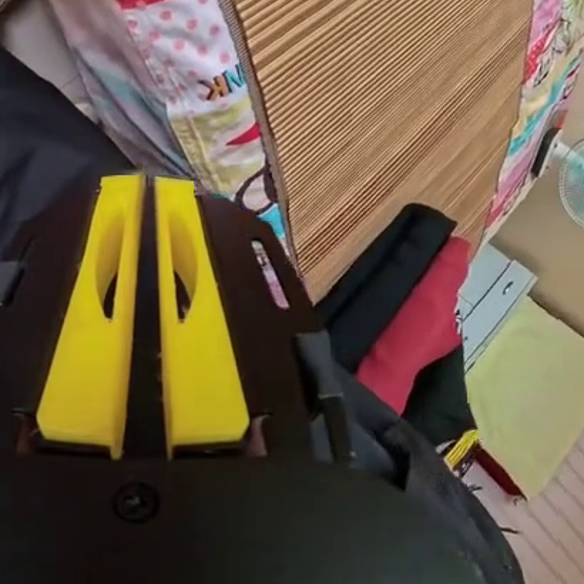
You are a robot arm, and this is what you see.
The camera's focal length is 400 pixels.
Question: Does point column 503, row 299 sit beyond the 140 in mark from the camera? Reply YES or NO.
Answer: NO.

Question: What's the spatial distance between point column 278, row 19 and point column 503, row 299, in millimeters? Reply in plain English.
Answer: distance from point column 278, row 19 to point column 503, row 299 is roughly 2505 mm

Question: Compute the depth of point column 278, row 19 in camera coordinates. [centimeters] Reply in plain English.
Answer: From the viewpoint of this photo, point column 278, row 19 is 29.3 cm away.

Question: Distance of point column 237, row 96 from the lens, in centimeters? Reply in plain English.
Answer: In camera coordinates, point column 237, row 96 has a depth of 32.4 cm.

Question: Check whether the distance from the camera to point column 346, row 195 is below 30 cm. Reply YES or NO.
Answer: NO.

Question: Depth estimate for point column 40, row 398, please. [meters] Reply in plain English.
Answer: From the viewpoint of this photo, point column 40, row 398 is 0.061 m away.

